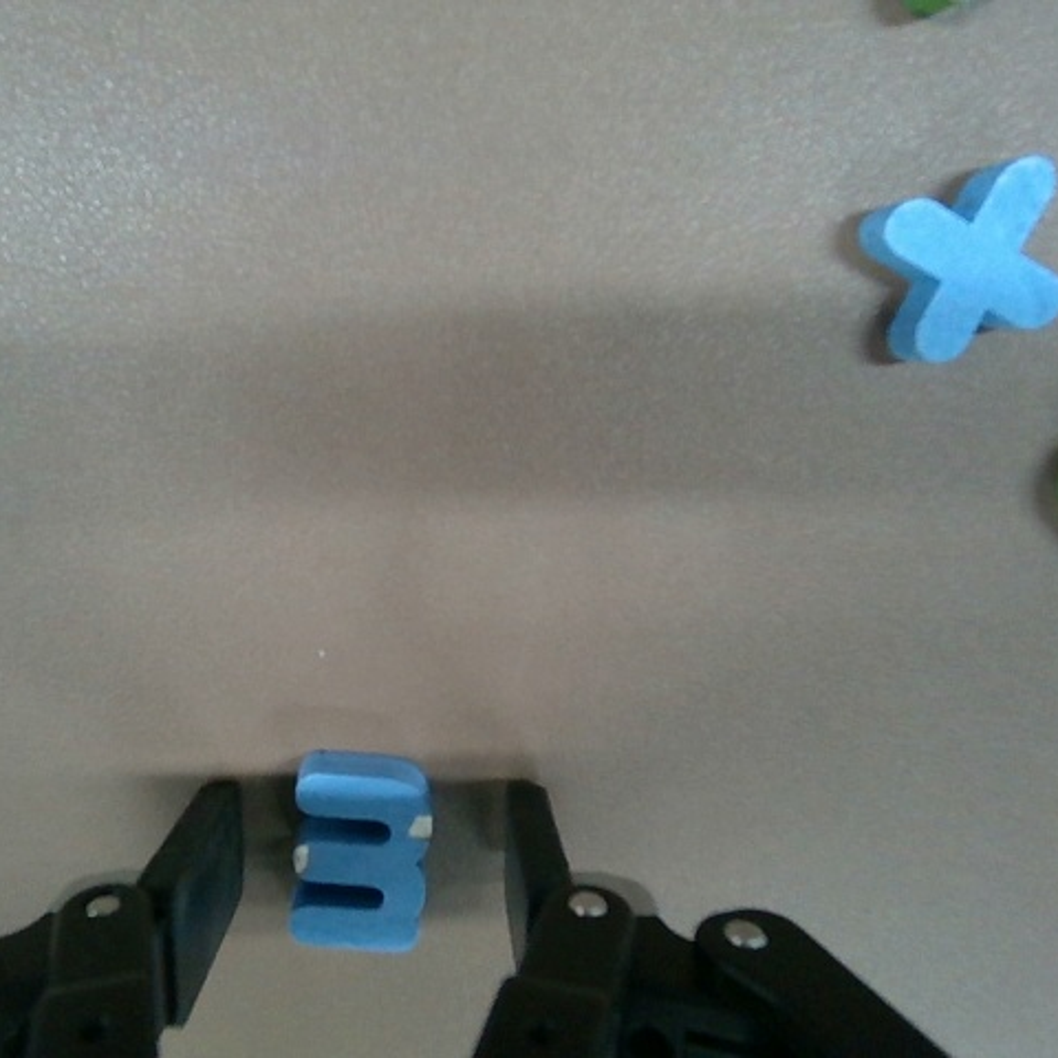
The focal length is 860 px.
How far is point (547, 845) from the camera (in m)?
0.13
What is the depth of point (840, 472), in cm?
13.8
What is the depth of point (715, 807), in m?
0.15
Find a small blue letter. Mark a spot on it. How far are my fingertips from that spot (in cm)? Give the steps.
Where the fingertips would meet: pixel (372, 861), depth ≈ 16.4 cm
Small blue letter: pixel (360, 854), depth ≈ 15.0 cm
Ahead = object depth - fingertip depth = 15.0 - 16.4 = -1.4 cm
Right of the fingertips ≈ -0.1 cm
Down from the fingertips ≈ -0.7 cm
Straight-line distance = √(ahead² + right² + down²) = √((-1.4)² + (-0.1)² + (-0.7)²) = 1.6 cm
